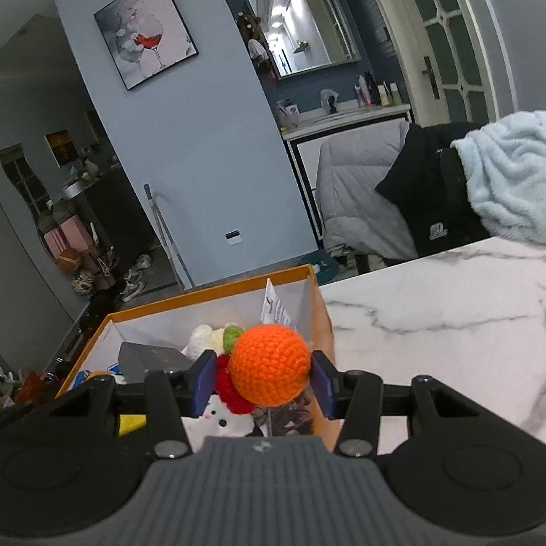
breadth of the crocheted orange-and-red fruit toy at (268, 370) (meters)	0.035
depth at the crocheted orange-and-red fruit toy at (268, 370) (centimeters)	12.4
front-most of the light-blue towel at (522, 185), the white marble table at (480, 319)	white marble table
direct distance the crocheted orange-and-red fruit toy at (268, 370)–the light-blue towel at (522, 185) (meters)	0.538
